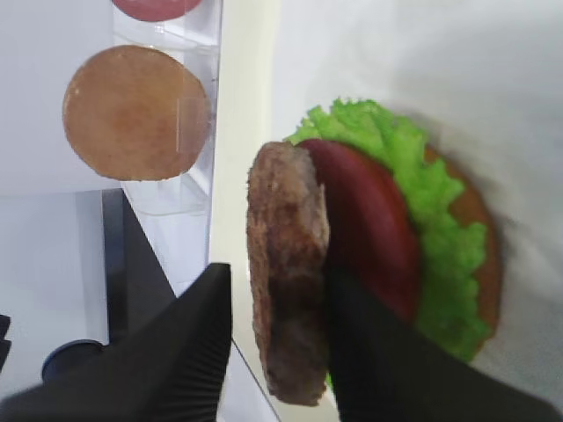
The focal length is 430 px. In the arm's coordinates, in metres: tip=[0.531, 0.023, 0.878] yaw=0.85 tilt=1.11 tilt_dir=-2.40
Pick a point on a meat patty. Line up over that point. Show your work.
Meat patty: pixel (287, 299)
Where the gripper would land: (363, 267)
Gap right in the image ≈ 0.008 m, ignoring height (the point only appears left of the landing spot because of the viewpoint)
Gap up in the image ≈ 0.000 m
Image right, in the arm's axes = (cos(yaw), sin(yaw)) = (cos(0.85), sin(0.85)) = (0.660, 0.751)
Image up, in the arm's axes = (-sin(yaw), cos(yaw)) = (-0.751, 0.660)
Move = gap right * image right + gap up * image up = 0.008 * (0.660, 0.751) + 0.000 * (-0.751, 0.660) = (0.005, 0.006) m
Target = tip + move = (0.531, 0.023) + (0.005, 0.006) = (0.536, 0.029) m
Distance to move = sqrt(0.005^2 + 0.006^2) = 0.008 m
Lined up already (within 0.02 m)? 0.008 < 0.02, so yes
